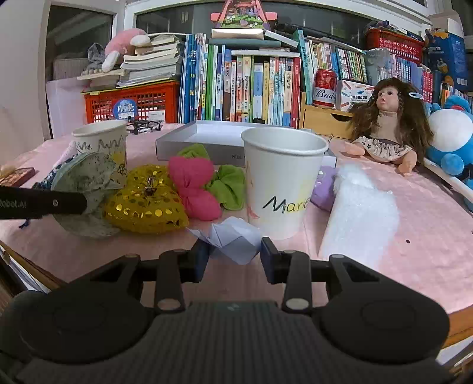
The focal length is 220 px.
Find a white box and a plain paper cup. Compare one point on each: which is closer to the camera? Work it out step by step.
White box: pixel (350, 92), depth: about 54.5 cm
Plain paper cup: pixel (283, 159), depth: about 15.8 cm
Comparison: 15.8 < 54.5
Answer: plain paper cup
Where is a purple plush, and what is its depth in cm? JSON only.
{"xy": [322, 196], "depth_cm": 24.6}
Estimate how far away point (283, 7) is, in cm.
63.5
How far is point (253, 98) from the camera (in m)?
0.65
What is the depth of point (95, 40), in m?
0.61
